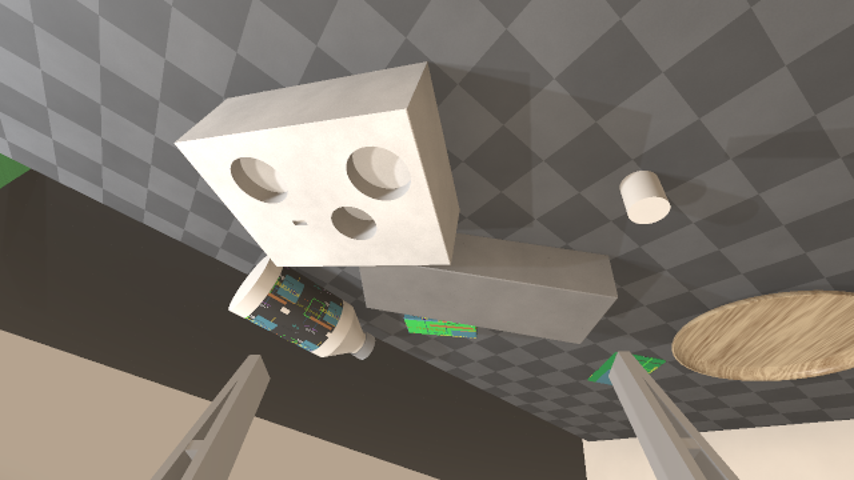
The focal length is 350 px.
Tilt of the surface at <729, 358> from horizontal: 0°
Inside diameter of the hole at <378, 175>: 36 millimeters
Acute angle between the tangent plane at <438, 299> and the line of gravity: 90°
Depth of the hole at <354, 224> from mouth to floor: 19 millimeters
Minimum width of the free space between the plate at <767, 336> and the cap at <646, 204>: 140 millimeters
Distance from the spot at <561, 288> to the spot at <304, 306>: 239 millimeters
